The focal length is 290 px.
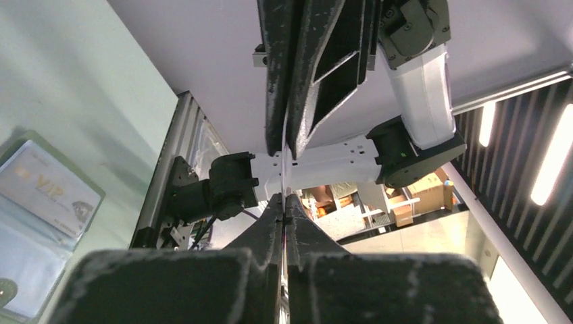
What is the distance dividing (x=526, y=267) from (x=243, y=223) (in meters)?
4.22

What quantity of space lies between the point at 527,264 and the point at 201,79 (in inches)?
175.77

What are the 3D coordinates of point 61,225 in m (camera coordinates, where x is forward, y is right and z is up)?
(0.288, -0.228, -0.064)

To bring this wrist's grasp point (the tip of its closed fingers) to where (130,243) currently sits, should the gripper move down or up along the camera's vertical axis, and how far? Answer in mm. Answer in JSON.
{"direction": "down", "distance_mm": 85}

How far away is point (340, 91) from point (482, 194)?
4653 mm

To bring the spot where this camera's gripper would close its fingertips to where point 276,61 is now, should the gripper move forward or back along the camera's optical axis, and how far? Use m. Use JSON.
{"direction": "back", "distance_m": 0.021}

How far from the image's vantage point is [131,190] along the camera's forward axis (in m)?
0.40

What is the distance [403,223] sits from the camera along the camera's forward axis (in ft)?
13.82

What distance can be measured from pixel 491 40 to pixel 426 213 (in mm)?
3961

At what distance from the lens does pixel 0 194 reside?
0.818ft

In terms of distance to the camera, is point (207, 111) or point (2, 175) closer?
point (2, 175)

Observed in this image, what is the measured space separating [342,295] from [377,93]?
0.77m

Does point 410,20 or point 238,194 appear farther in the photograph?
point 238,194

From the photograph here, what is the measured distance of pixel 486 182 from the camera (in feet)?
12.45

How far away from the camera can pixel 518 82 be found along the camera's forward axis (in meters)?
0.75

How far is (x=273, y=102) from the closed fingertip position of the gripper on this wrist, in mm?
50

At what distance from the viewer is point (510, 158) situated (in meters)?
3.28

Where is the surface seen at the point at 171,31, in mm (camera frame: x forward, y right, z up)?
(588, -239, 267)

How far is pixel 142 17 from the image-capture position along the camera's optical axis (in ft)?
1.85

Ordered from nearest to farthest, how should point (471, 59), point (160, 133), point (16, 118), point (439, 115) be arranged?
1. point (16, 118)
2. point (439, 115)
3. point (160, 133)
4. point (471, 59)

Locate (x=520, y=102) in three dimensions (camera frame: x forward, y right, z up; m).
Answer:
(2.924, 2.358, 0.612)

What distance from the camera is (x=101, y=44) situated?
443mm

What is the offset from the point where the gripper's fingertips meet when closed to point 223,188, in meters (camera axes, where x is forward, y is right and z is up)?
(0.280, -0.095, -0.020)

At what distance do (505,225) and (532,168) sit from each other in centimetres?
100.6

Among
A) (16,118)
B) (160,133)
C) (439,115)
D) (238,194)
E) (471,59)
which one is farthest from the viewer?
(471,59)

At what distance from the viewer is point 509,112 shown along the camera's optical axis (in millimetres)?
3093

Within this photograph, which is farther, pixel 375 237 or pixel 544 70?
pixel 375 237
